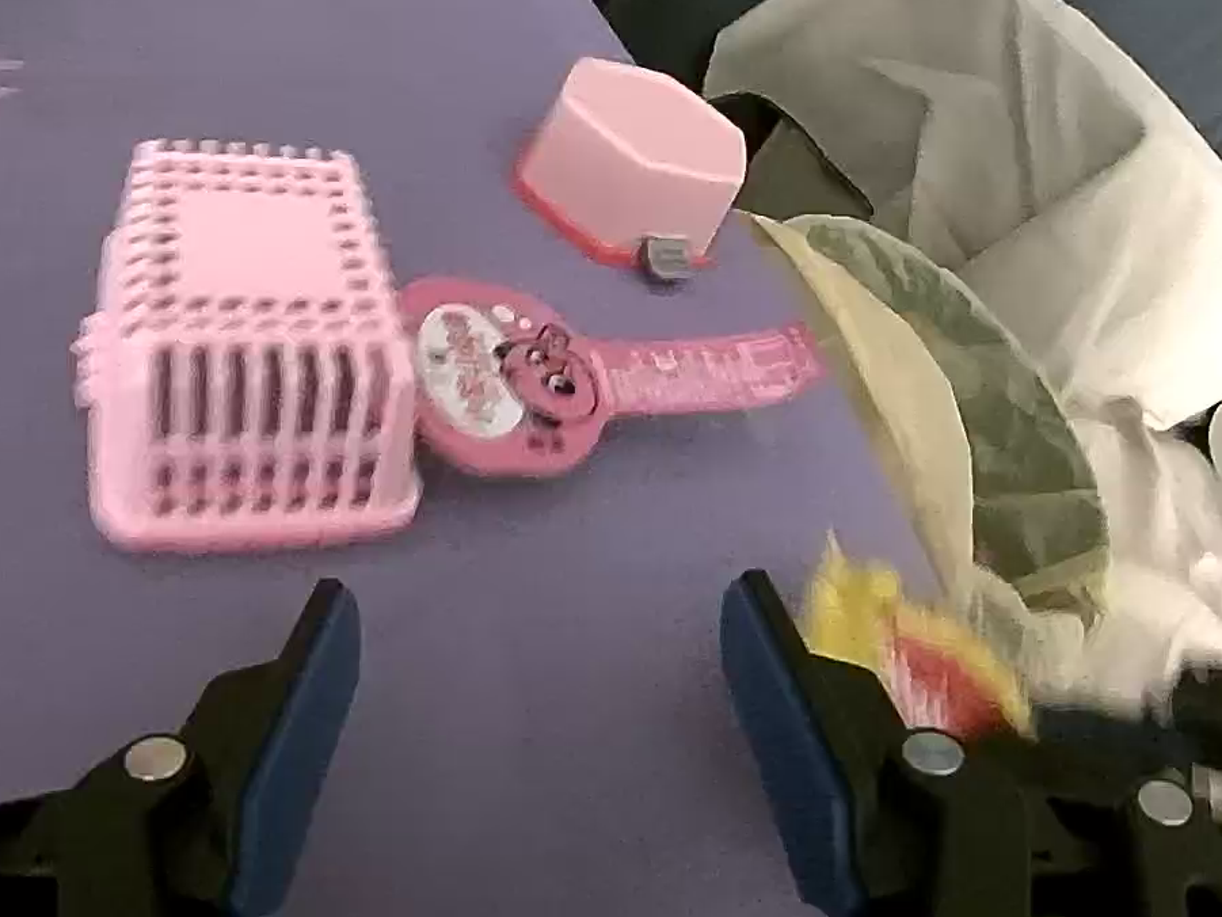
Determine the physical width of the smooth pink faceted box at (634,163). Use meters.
roughly 0.059 meters
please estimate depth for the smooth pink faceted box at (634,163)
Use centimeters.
It's roughly 21.3 centimeters from the lens.
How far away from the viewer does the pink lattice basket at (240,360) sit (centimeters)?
Somewhere near 12.2 centimeters.
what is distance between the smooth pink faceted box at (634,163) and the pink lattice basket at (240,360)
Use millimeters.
About 129 millimeters apart.
